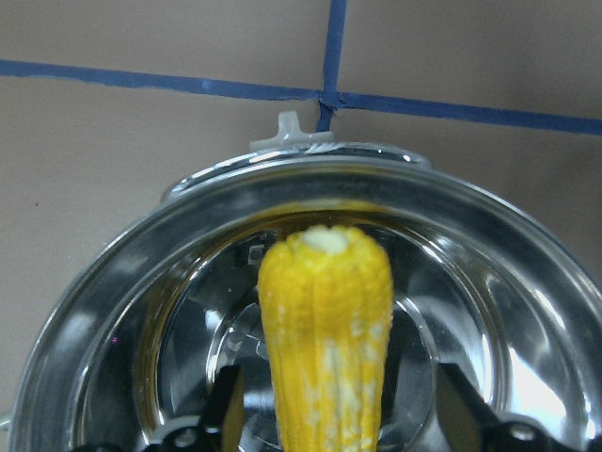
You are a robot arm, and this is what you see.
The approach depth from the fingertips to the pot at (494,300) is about 2.1 in.
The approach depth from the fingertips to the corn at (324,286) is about 1.2 in.
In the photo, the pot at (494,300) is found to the right of the gripper.
